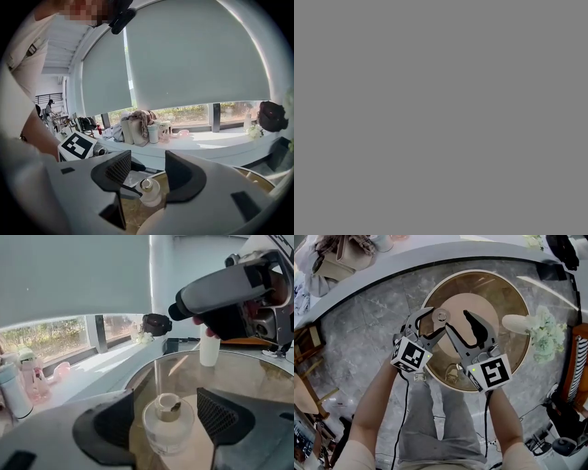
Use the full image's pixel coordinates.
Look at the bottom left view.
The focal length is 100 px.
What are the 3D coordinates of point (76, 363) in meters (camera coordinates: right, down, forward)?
(-0.475, 0.080, 0.643)

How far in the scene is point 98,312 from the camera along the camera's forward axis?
2.179 ft

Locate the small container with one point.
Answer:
[167,424]

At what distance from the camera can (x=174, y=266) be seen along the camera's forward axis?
182.5 centimetres

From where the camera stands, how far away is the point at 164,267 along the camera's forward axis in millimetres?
1176

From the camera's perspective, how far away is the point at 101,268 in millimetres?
592

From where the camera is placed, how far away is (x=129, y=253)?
79.0cm

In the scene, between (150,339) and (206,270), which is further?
(206,270)

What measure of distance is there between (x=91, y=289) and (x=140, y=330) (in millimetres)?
844

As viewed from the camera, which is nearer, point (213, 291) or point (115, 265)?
point (213, 291)

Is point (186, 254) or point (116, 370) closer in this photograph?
point (116, 370)

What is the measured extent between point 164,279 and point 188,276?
1184 millimetres

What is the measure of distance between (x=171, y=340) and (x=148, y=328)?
1.454 ft

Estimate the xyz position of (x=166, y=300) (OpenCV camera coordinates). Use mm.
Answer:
(276, -783, 1387)

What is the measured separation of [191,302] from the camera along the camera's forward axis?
2.59 inches

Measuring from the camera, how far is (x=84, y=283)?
1.708 ft

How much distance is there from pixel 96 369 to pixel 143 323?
0.853 metres

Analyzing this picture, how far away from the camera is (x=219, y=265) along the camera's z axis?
1.458 meters
